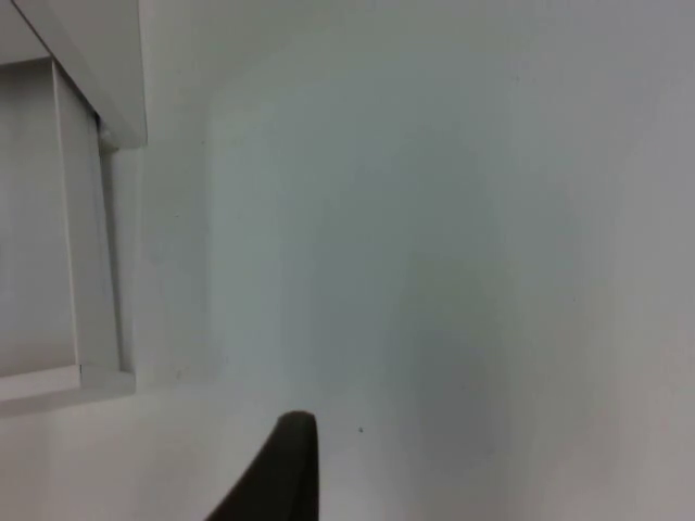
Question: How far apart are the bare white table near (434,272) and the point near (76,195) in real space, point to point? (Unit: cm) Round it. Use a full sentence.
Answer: Taking depth into account, the bare white table near (434,272) and the point near (76,195) are 21 centimeters apart.

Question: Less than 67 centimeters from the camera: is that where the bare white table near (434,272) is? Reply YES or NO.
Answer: YES

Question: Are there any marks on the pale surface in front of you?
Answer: Yes, there are a few tiny dark specks on it.

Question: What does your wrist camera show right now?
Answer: A mostly empty, pale grey-white surface fills the view, with part of a white box-like structure at the upper left and a dark gripper finger at the bottom edge.

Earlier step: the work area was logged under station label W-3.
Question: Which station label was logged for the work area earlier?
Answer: Station W-3

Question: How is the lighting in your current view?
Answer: It is rather dim and uneven, with soft shadows and faint reflections on the pale surface.

